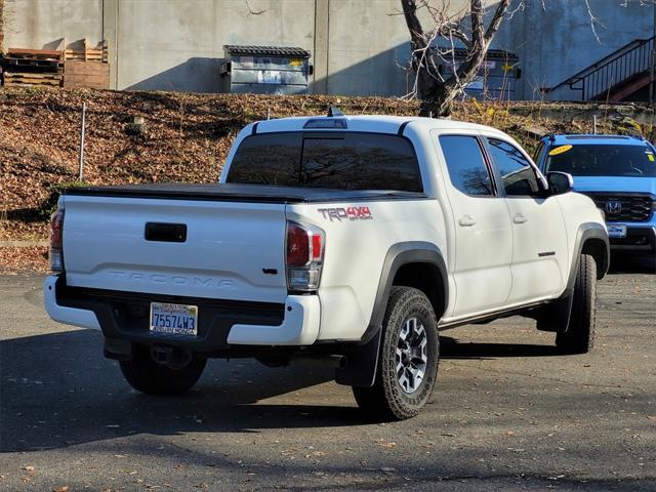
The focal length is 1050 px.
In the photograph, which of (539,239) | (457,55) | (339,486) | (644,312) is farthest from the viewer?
(457,55)

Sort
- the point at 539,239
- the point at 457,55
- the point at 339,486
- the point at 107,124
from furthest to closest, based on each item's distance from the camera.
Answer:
the point at 457,55 > the point at 107,124 > the point at 539,239 > the point at 339,486

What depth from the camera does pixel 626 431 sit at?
21.6 ft

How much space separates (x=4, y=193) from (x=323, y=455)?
46.5 feet

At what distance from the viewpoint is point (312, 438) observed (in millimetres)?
6340

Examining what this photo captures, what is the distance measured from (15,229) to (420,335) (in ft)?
39.7

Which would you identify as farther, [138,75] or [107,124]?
[138,75]

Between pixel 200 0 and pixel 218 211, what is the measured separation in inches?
1091

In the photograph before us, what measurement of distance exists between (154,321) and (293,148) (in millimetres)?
1920

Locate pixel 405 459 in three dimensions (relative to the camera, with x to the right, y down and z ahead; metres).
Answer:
(0.43, 1.20, 5.88)

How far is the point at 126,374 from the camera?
24.4 feet

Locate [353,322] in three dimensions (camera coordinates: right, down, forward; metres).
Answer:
(0.15, 0.45, 6.12)

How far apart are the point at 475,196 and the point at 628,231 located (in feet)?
25.1

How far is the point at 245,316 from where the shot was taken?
605 cm

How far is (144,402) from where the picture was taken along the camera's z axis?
728 centimetres

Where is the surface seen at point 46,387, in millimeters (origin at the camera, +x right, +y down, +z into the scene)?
(-2049, 1034, 7625)

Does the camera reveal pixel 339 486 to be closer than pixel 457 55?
Yes

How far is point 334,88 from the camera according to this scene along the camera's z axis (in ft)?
110

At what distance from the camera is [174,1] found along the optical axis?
3238 cm

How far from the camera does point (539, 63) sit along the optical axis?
1379 inches

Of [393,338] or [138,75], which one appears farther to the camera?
[138,75]

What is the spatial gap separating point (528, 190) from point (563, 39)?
92.8 feet

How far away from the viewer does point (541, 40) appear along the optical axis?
3500cm
